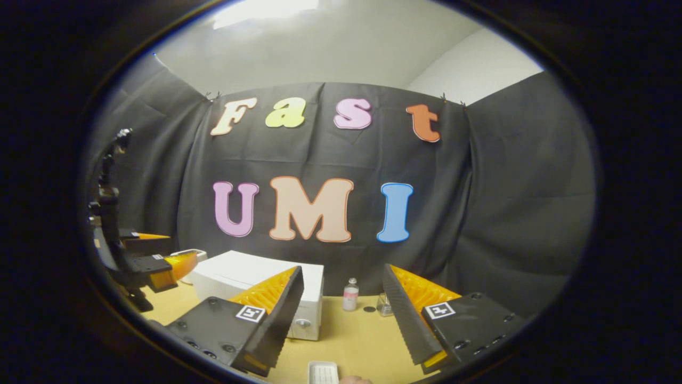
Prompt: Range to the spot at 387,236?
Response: 73.6 centimeters

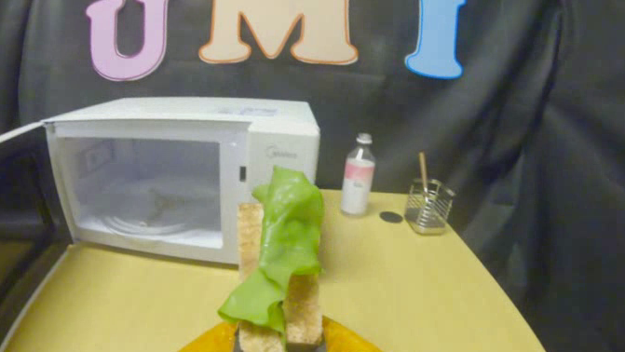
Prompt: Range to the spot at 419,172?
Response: 77.9 centimeters

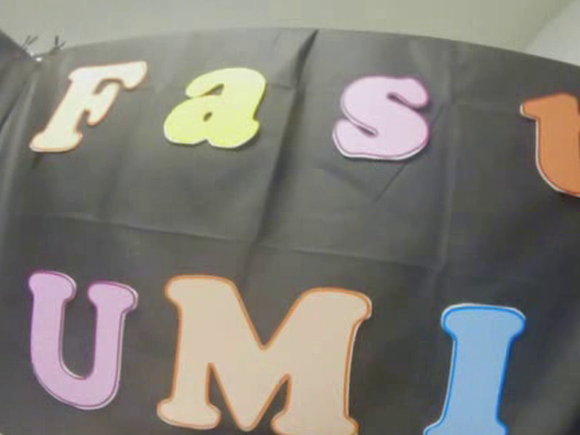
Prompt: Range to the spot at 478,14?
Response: 177.8 centimeters

